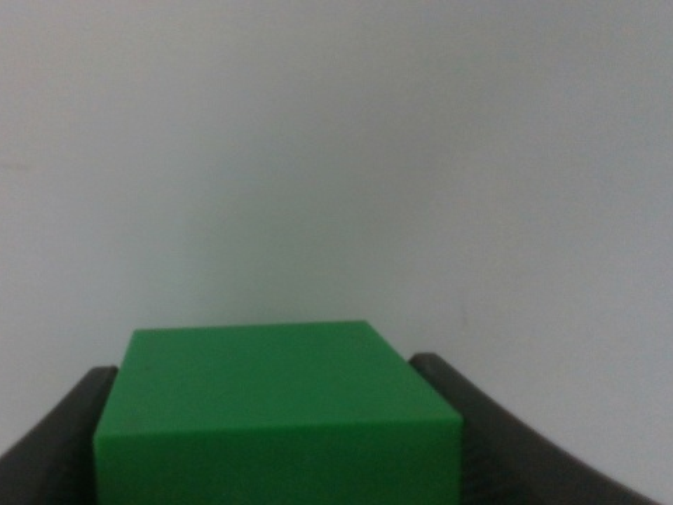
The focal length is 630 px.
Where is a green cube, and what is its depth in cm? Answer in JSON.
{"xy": [272, 414], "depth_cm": 9.5}
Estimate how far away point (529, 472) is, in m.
0.08
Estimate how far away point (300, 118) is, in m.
0.14
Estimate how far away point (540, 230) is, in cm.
15.5
